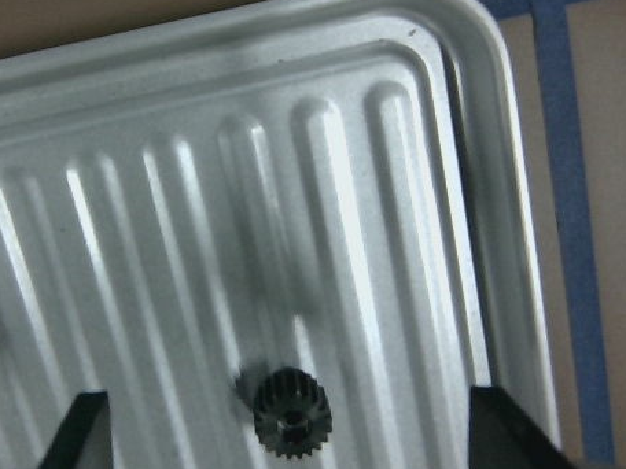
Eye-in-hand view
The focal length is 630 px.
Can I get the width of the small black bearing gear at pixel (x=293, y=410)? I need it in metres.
0.021 metres
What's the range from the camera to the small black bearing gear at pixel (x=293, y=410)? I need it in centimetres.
17.4 centimetres
